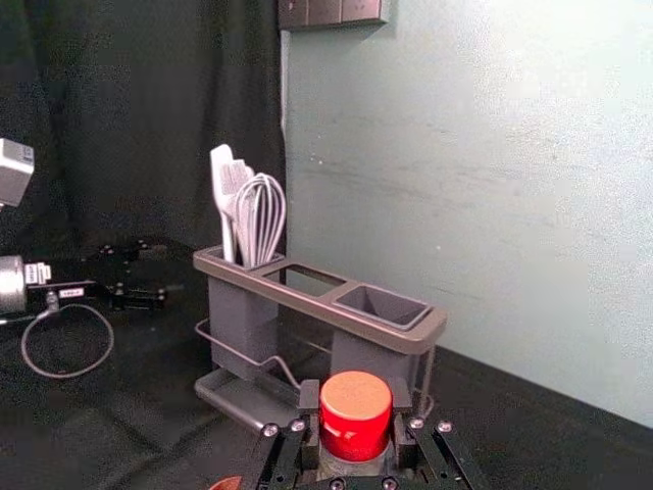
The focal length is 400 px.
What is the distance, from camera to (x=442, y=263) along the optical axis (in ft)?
2.77

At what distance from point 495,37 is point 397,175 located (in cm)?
30.5

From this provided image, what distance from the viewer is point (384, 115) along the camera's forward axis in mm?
846

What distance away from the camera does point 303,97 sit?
959mm

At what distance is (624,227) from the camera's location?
640 mm

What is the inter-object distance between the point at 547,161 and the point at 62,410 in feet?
2.53

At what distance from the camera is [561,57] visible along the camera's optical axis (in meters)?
0.64

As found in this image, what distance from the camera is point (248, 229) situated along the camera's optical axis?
1.243 feet

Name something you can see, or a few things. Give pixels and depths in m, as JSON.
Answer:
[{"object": "red cap", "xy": [355, 408], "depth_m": 0.138}]

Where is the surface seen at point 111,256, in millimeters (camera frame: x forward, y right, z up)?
(463, -248, -13)

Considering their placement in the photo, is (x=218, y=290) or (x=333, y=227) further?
(x=333, y=227)

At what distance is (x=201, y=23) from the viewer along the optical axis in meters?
0.84

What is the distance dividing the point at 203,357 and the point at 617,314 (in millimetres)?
669

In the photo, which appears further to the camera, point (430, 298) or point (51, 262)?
point (430, 298)

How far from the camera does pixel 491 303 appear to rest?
2.624 feet

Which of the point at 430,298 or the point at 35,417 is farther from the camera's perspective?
the point at 430,298

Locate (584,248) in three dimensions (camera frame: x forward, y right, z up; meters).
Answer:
(0.681, 0.442, -0.005)

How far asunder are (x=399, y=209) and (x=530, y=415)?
51.7cm
